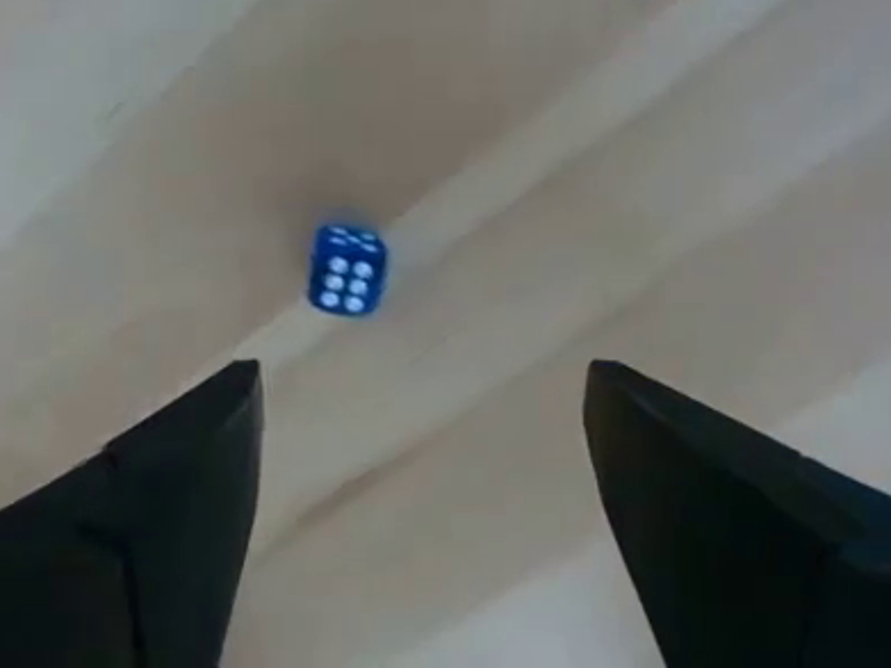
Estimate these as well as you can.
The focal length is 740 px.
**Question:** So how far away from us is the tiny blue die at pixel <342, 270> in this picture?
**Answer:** roughly 141 millimeters

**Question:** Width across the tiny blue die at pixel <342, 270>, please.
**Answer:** roughly 14 millimeters

